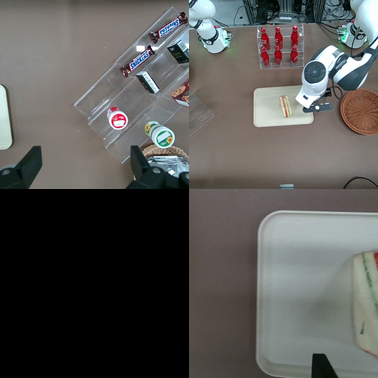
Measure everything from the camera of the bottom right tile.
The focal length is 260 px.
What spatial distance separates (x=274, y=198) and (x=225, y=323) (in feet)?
0.692

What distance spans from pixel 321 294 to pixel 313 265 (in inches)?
1.83

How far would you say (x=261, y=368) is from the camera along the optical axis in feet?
1.411

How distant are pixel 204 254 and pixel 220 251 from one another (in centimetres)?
2.6

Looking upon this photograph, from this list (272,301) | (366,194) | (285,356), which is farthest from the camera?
(285,356)

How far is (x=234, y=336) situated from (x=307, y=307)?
129 millimetres

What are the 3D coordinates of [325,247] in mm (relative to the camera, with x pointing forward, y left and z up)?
(377, -58, 51)

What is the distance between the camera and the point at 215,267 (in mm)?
393

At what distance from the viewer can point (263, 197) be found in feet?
1.178

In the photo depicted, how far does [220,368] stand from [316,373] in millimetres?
349

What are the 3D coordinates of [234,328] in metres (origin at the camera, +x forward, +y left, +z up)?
(0.423, 0.081, -0.073)

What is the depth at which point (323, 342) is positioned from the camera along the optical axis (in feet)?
1.383

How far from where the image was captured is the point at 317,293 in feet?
1.303

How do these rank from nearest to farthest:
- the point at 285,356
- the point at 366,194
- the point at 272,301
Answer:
the point at 366,194
the point at 272,301
the point at 285,356

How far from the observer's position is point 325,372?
12.6 centimetres

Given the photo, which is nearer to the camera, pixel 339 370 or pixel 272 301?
pixel 272 301

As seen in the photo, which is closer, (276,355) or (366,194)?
(366,194)

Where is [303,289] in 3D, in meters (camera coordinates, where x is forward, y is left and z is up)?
(0.396, -0.029, -0.009)

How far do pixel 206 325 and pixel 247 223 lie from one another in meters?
0.181

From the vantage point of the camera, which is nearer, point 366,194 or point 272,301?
point 366,194

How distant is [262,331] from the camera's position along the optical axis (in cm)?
42.1

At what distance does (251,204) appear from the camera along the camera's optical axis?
0.363 m

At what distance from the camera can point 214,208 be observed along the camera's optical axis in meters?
0.366
